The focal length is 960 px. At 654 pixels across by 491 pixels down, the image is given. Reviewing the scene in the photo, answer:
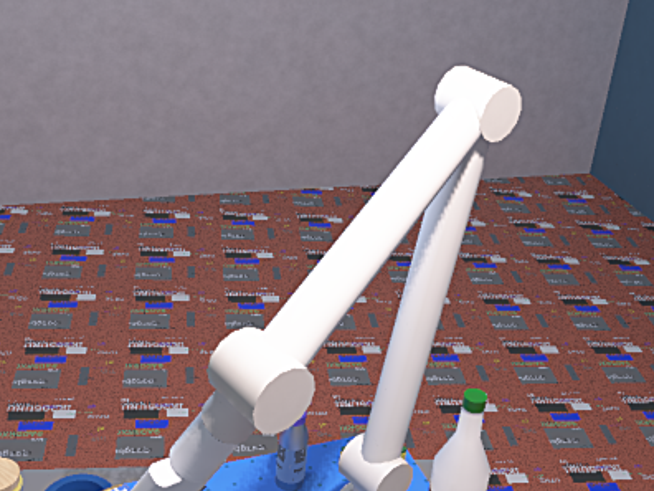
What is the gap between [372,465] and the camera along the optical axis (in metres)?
1.373

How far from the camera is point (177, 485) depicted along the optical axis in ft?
3.404

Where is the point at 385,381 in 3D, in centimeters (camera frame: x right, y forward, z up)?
(8.2, 133.5, -18.6)

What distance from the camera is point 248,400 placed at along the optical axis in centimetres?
93.3

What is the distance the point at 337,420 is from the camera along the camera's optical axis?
273.5 centimetres

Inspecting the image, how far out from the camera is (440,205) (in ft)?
4.034

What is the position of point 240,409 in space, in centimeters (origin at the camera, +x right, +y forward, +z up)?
(-8.3, 95.0, -15.8)

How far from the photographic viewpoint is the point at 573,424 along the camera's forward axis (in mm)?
2811

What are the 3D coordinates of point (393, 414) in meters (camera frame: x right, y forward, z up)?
(0.093, 1.341, -0.232)

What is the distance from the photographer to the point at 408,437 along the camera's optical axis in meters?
2.698

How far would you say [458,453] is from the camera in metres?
1.255

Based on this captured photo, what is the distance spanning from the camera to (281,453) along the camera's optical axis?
146.3 cm
